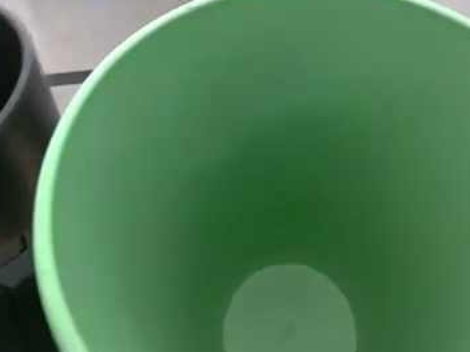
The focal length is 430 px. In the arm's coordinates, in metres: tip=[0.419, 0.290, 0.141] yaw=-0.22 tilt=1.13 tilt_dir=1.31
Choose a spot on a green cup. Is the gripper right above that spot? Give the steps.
Green cup: pixel (417, 214)
Spot straight below the gripper: (282, 293)
Error right in the image ≈ 0.029 m
Error up in the image ≈ -0.001 m
Image right, in the arm's axes = (cos(yaw), sin(yaw)) = (cos(-0.22), sin(-0.22)) = (0.976, -0.218)
Image up, in the arm's axes = (-sin(yaw), cos(yaw)) = (0.218, 0.976)
Move = error right × image right + error up × image up = 0.029 × (0.976, -0.218) + (-0.001) × (0.218, 0.976) = (0.028, -0.007) m
Goal = tip + move = (0.419, 0.290) + (0.028, -0.007) = (0.447, 0.283) m
Length of the move = √(0.028² + (-0.007)²) = 0.029 m
Lined up (within 0.02 m)? 0.029 ≥ 0.02, so no
